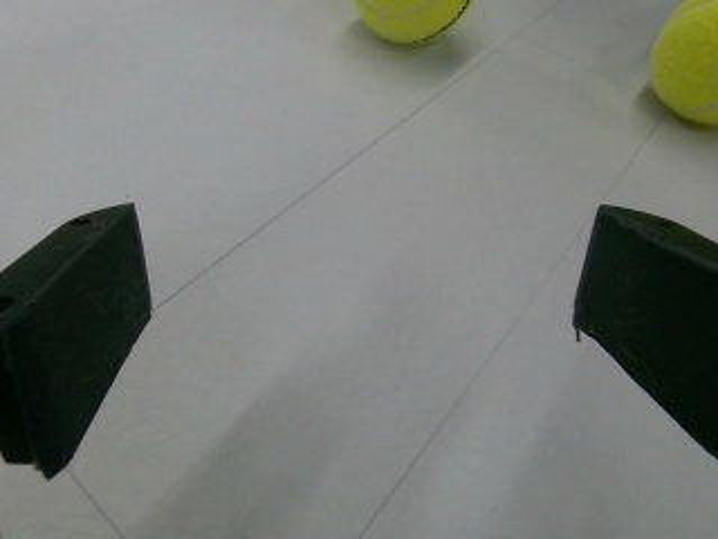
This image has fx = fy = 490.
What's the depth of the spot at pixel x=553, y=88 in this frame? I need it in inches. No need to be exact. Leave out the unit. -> 10
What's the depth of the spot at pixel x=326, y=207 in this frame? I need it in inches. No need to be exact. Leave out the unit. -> 8
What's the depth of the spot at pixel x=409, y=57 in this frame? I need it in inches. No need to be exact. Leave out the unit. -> 10
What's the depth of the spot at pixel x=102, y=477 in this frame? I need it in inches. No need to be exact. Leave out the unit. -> 5
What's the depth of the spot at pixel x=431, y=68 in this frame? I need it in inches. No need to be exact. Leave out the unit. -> 10
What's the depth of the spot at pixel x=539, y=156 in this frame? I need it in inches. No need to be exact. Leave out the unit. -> 9
